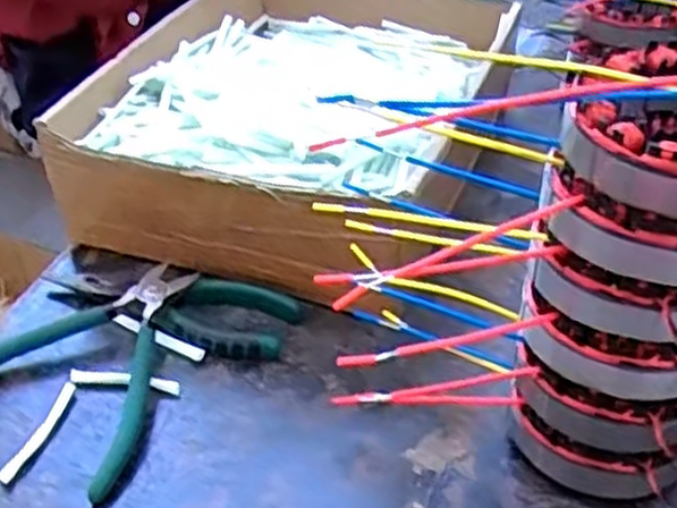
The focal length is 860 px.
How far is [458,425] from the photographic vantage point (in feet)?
1.48

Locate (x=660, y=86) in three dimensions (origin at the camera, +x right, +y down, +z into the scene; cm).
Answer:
(11.7, -6.1, 31.5)

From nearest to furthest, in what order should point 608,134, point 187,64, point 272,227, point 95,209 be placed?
point 608,134, point 272,227, point 95,209, point 187,64

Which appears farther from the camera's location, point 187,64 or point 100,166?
point 187,64

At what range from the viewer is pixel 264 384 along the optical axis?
0.47m

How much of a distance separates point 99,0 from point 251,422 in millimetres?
594

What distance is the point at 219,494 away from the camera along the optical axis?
0.42 meters

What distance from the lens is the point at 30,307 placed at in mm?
518

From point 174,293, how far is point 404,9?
361 millimetres

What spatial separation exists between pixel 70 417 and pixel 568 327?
259mm

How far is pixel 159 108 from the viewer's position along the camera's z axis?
57.1cm

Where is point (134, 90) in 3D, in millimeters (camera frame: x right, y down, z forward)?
(-140, -112, 584)

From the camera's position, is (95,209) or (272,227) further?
(95,209)

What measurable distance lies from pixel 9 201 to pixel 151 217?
0.98m

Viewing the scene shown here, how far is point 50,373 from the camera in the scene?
1.557ft

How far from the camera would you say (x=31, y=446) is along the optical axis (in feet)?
1.43

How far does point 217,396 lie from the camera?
46.7cm

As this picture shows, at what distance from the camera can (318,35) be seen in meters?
0.71

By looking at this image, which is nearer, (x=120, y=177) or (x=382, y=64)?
(x=120, y=177)

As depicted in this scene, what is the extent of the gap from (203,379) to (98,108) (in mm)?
206

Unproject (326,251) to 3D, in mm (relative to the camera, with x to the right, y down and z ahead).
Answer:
(-7, -2, 459)

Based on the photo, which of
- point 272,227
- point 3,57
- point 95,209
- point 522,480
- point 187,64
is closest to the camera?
point 522,480

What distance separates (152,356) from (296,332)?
3.24 inches
